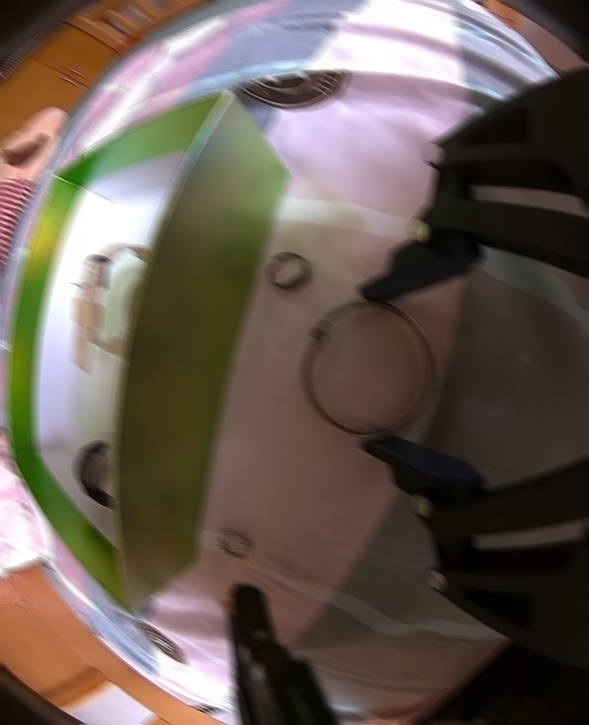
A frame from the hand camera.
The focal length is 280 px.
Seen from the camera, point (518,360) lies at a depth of 10.1 cm.
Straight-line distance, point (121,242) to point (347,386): 21.5 cm.
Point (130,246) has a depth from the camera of 12.2 cm.
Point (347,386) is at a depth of 12.9 cm.
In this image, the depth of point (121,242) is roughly 18.6 cm.
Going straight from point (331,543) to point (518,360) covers 13.4 cm.
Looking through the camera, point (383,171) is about 12.1 cm away.
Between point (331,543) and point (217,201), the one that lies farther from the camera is point (331,543).
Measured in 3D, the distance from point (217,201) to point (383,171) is 9.3 cm.
